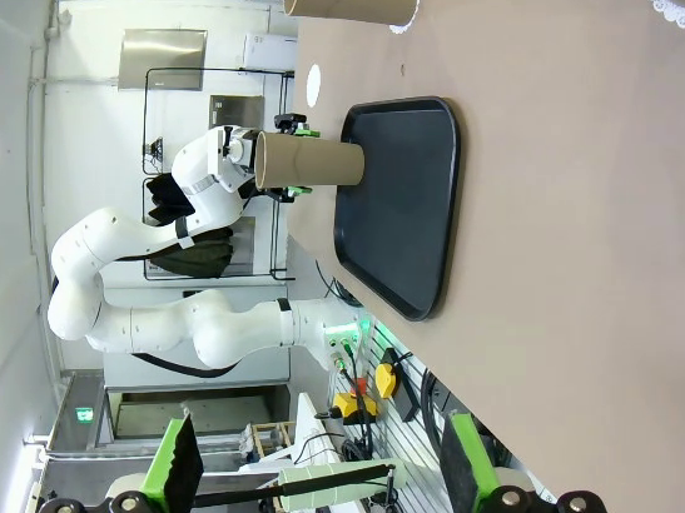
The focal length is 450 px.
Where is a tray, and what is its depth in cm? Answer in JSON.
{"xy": [393, 219], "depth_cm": 59.2}
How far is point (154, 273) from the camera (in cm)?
426.4
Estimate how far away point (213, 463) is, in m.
3.561
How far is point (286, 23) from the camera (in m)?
3.901
